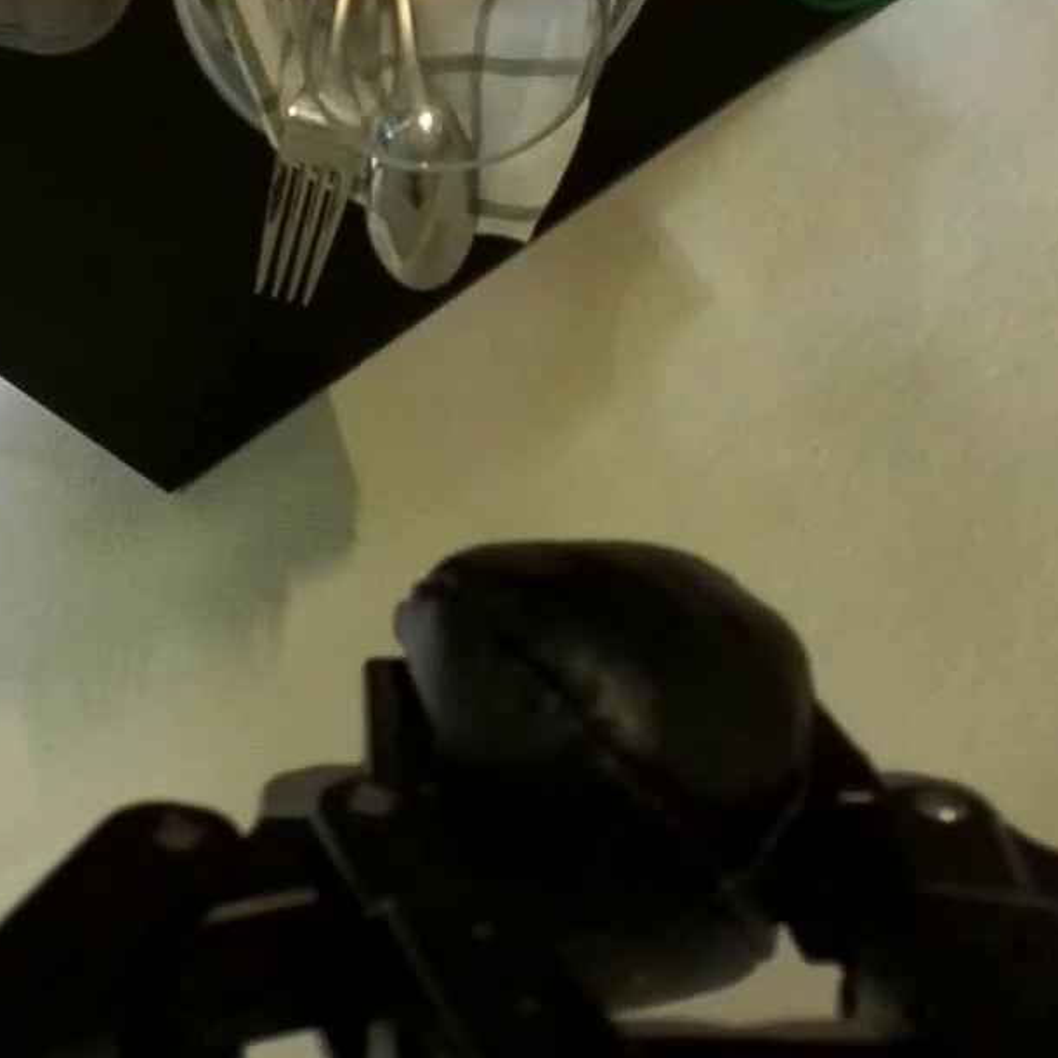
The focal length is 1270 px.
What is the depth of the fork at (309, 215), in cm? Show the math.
Physical size ≈ 5.5 cm
Endpoints: (297, 302), (324, 117)
Size in the image = √((324 - 297)² + (302 - 117)²) = 187 px
Depth = focal length × physical size / size in the image = 1270 × 5.5 / 187 = 37.4 cm
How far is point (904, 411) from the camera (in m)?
0.385
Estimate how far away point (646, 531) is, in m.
0.434
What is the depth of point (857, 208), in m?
0.438
